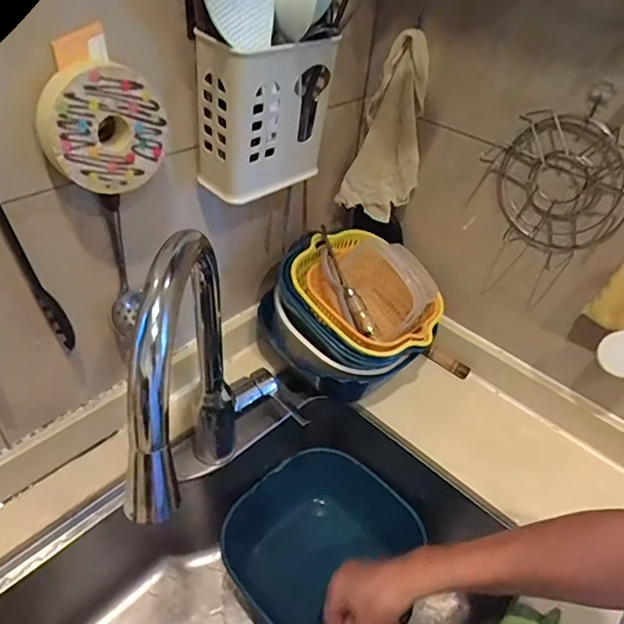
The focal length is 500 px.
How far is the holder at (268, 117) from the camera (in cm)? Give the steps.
Edges: (339, 35), (202, 186)
True size: about 21.7 cm
Size in the image = sqrt((339 - 202)^2 + (186 - 35)^2) = 204 px
Depth = focal length * true size / size in the image = 500 * 21.7 / 204 = 53.2 cm
